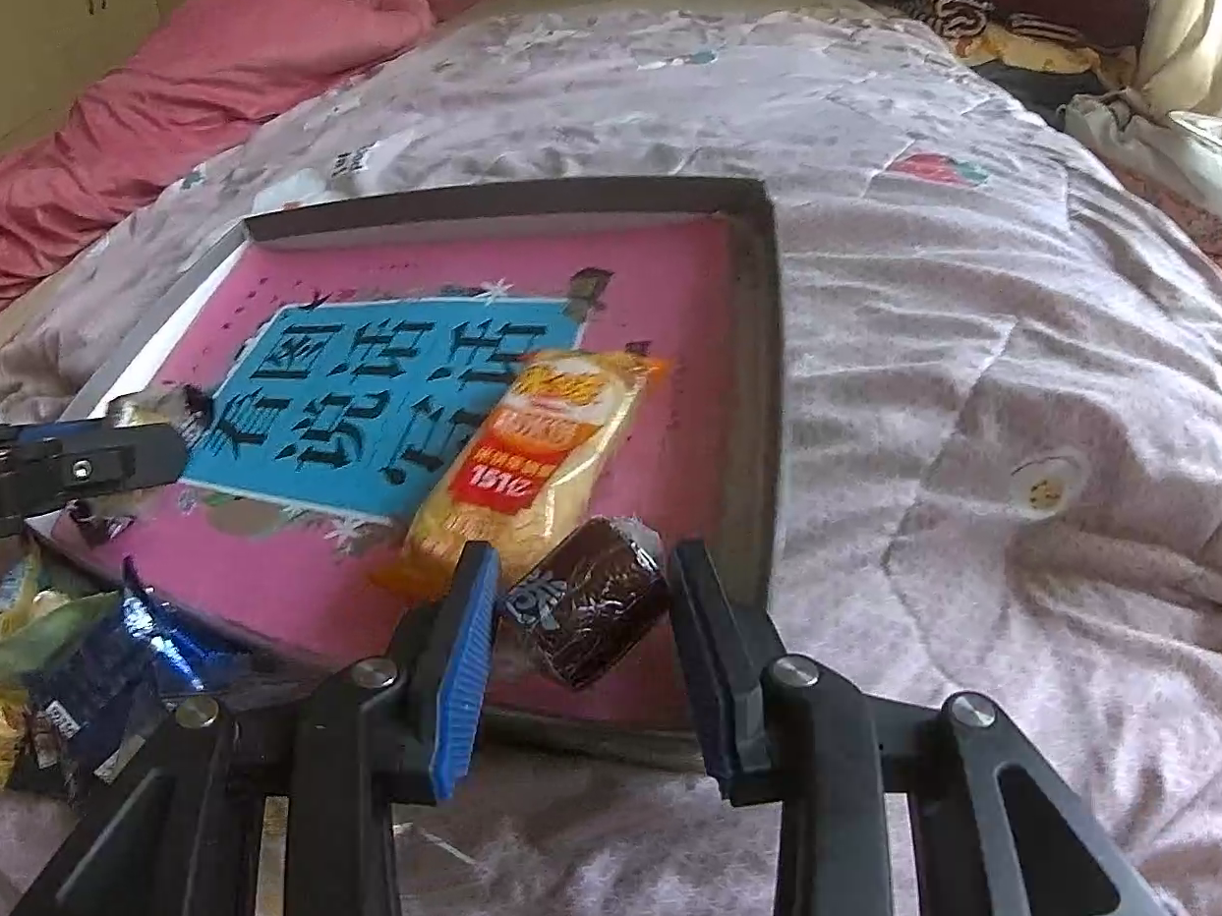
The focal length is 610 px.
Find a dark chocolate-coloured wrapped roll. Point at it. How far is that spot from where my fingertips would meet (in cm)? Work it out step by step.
Where the fingertips would meet: at (592, 568), depth ≈ 12.9 cm
Dark chocolate-coloured wrapped roll: at (594, 603), depth ≈ 11.1 cm
Forward = object depth - fingertip depth = 11.1 - 12.9 = -1.8 cm
Right of the fingertips ≈ 0.0 cm
Down from the fingertips ≈ 0.2 cm
Straight-line distance = √(forward² + right² + down²) = √((-1.8)² + 0.0² + 0.2²) = 1.8 cm
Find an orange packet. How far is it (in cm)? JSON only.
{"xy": [531, 462], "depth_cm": 15.7}
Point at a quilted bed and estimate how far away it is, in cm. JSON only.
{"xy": [1037, 402], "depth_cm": 15.4}
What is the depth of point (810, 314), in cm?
22.5
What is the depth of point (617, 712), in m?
0.125
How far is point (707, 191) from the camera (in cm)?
25.2
